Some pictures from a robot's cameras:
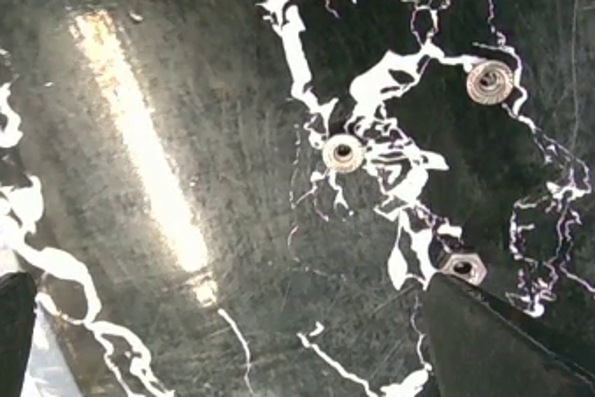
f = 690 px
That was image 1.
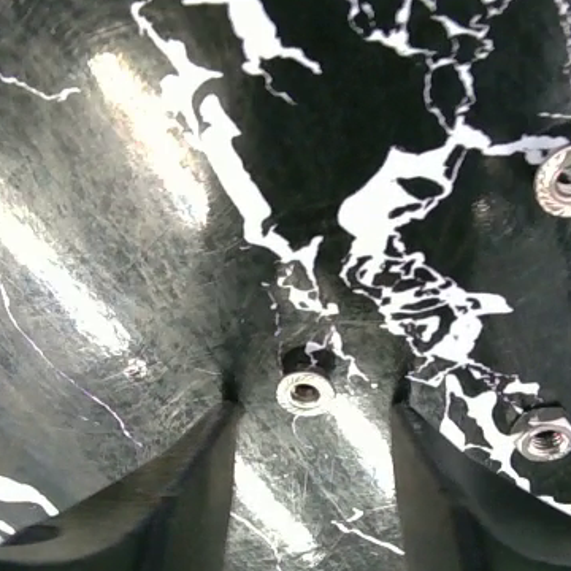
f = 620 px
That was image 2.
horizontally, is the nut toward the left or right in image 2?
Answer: right
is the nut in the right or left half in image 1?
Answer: right
